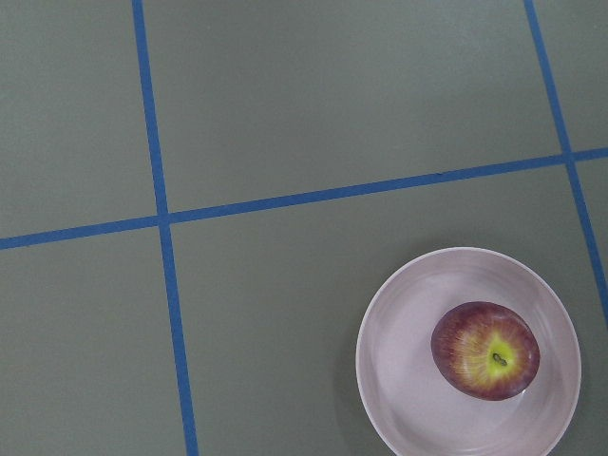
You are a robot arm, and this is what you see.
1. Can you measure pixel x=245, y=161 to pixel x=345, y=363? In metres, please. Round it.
~0.21 m
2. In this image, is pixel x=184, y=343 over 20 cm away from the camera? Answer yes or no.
yes
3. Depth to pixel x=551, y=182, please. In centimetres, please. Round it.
~43 cm
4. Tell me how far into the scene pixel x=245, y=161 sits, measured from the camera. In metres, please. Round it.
~0.42 m
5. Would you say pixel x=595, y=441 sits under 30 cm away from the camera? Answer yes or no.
no
